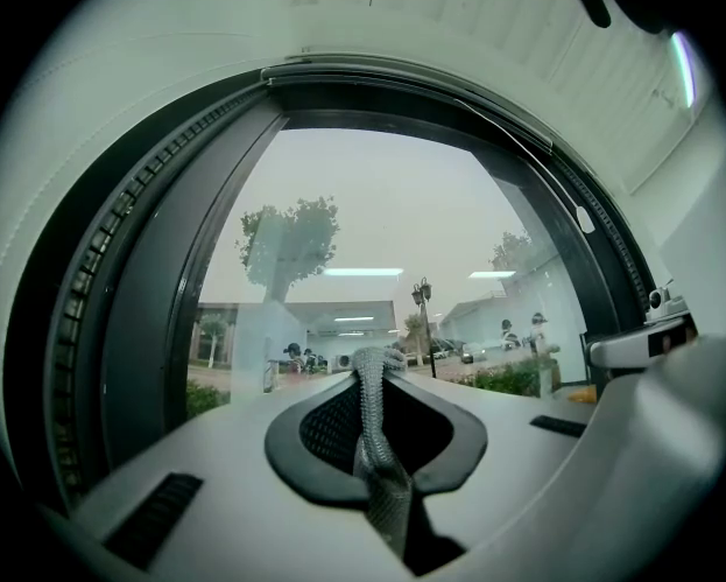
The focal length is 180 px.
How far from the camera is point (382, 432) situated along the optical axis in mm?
84

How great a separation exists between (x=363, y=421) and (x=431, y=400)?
46 millimetres

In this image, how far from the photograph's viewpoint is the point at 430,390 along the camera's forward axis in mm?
75

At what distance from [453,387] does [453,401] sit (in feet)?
0.05

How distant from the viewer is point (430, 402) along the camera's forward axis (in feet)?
0.21

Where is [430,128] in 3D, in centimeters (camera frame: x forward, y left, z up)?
(33.6, -17.1, 41.5)

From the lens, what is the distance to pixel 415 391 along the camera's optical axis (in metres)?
0.07

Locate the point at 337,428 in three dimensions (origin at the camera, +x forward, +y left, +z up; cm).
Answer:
(7.3, 1.3, -6.7)

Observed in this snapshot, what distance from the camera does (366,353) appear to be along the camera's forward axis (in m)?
0.10

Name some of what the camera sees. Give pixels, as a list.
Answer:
- tree (291, 238)
- grey cloth (378, 448)

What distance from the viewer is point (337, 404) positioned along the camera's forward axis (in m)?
0.07

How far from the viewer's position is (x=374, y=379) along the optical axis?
0.09 metres

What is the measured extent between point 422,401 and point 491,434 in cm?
3.0

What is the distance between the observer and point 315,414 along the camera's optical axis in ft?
0.21
